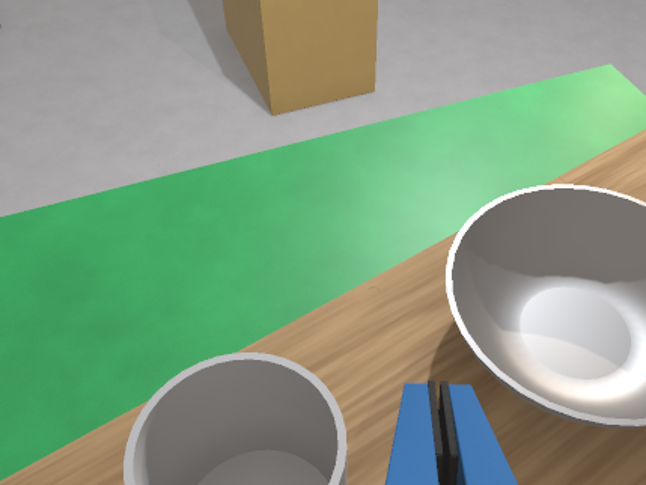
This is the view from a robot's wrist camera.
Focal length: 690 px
checking depth order, the spot at pixel [607, 454] or the spot at pixel [631, 176] nearer the camera?
[1] the spot at pixel [607, 454]
[2] the spot at pixel [631, 176]
1
Give the depth of the bowl located at [597, 306] relative to the camera.
[1] 21.7 cm
[2] 35.8 cm
2
How far away does the spot at pixel [612, 280] sit from the point where this was shot?
[1] 17.9 cm
[2] 36.6 cm
[3] 8.7 cm
2
